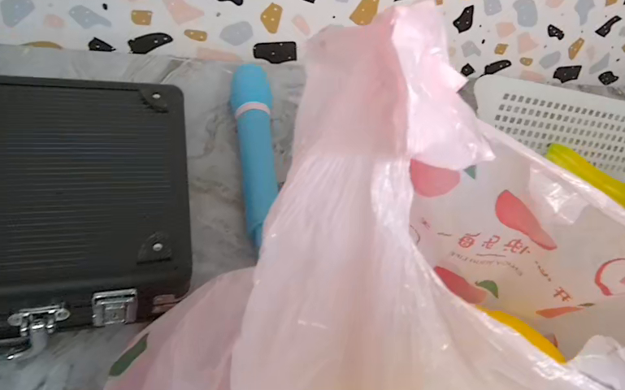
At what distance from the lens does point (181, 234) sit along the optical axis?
0.46 metres

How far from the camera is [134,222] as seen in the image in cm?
45.5

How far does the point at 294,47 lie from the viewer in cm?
70.9

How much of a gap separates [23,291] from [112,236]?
2.39 inches

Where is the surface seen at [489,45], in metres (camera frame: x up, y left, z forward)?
(0.210, -0.269, 0.775)

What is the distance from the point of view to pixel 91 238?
442 millimetres

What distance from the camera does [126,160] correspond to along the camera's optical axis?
48.8 cm

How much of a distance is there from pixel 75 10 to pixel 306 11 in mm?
248

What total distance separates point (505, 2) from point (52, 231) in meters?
0.60

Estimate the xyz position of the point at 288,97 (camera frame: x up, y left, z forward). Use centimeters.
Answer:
(11.1, 2.5, 66.6)

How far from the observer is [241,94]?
0.60 metres

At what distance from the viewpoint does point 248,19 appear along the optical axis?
26.18 inches

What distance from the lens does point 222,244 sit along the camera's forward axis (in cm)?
52.9

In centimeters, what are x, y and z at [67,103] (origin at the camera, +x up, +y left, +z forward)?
(7.7, 20.3, 50.9)

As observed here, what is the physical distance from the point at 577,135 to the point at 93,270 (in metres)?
0.55

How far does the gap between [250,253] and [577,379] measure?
0.36 meters

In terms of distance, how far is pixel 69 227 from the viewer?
0.44m
